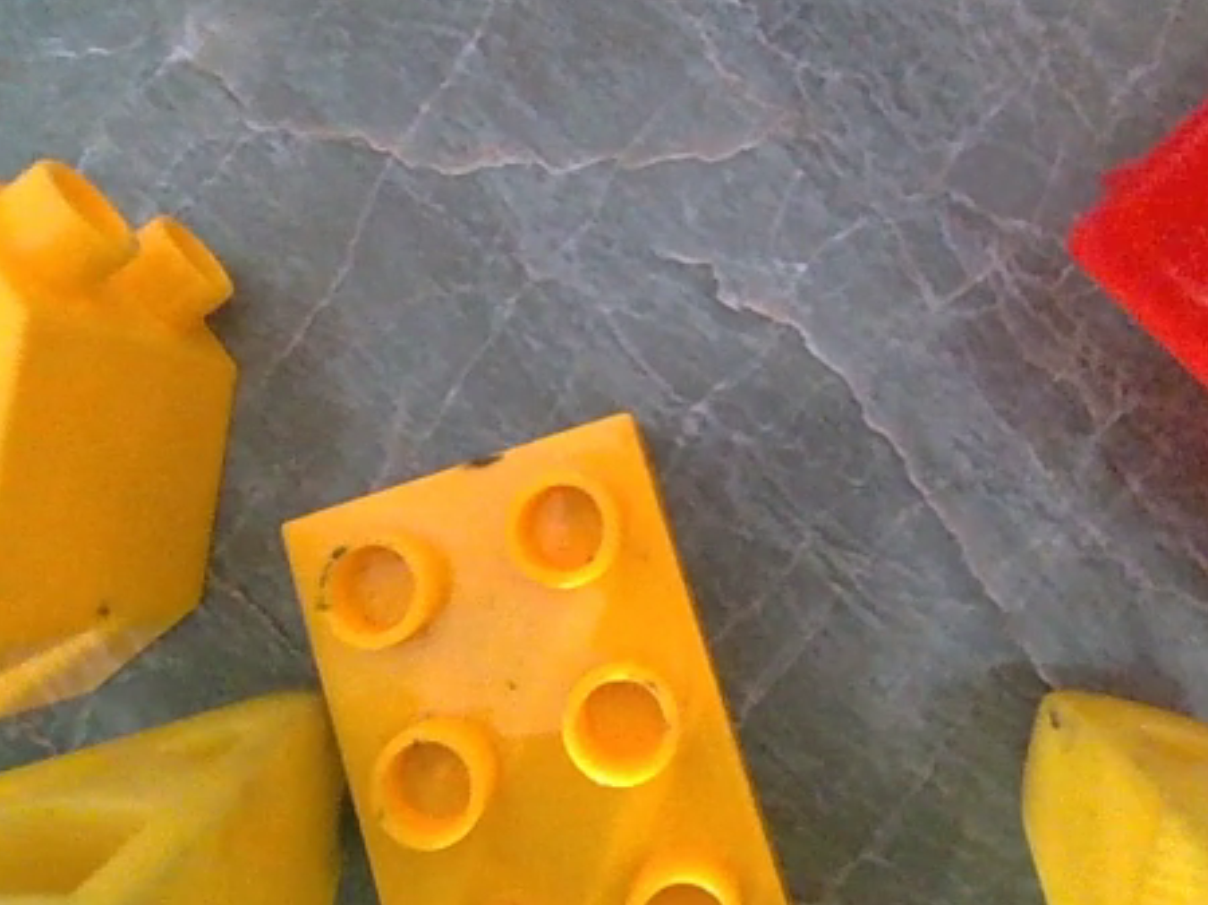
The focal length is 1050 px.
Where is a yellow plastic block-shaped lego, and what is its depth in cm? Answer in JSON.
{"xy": [554, 798], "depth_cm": 8.4}
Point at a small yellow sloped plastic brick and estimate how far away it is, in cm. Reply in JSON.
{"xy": [28, 382], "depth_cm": 7.0}
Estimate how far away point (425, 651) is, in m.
0.09
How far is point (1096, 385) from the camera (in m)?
0.10
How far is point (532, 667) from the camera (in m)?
0.09
